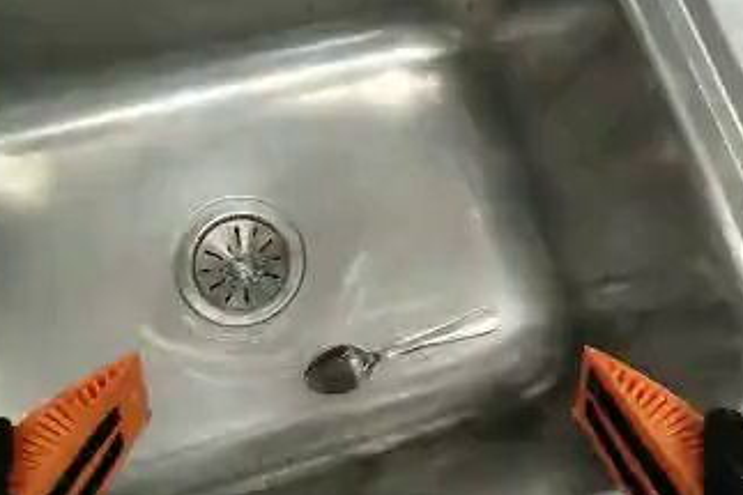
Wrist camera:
For a two-finger grasp, how wide is the drain at pixel (x=240, y=261)? No need to be exact. Write numbers in words.

ten centimetres

distance from camera to the spoon? No need to be exact. Write numbers in words.

forty-six centimetres

